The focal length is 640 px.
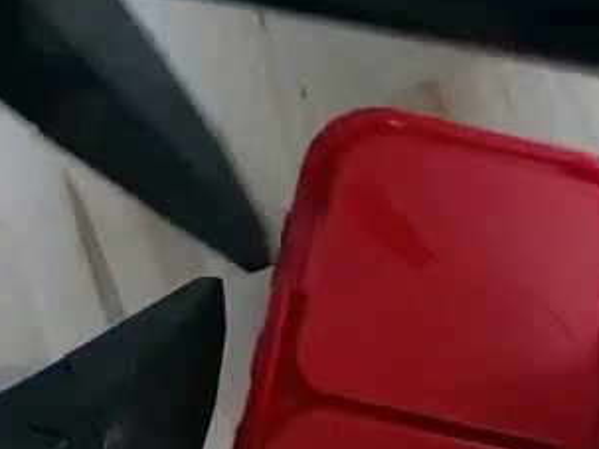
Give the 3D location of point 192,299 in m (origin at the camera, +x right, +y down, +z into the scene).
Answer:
(-0.016, 0.011, 0.096)

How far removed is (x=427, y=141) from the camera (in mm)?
85

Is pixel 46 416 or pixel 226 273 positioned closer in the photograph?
pixel 46 416

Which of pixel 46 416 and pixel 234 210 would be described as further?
pixel 234 210

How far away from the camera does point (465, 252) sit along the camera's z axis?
0.270 ft

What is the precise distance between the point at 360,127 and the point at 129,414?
4.5 cm

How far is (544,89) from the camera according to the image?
0.552ft

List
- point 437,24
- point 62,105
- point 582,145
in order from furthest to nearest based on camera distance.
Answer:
point 582,145 > point 62,105 > point 437,24

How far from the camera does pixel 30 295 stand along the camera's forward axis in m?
0.17

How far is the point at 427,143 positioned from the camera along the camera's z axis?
85 mm

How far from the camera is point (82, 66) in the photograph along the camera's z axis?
68mm

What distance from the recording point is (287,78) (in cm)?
17.2

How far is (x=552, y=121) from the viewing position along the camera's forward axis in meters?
0.17

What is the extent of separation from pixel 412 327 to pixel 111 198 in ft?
0.36

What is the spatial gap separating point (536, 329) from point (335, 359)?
0.085ft

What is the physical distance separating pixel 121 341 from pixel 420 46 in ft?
0.40

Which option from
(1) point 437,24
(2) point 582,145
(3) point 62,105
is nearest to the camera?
(1) point 437,24

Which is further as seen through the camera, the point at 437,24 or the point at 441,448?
the point at 441,448

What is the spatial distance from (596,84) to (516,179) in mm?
104

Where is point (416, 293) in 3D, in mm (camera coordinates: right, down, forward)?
(15, 9, 82)

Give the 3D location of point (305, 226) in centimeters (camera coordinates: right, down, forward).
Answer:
(0.1, 0.0, 8.5)

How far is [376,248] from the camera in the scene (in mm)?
83
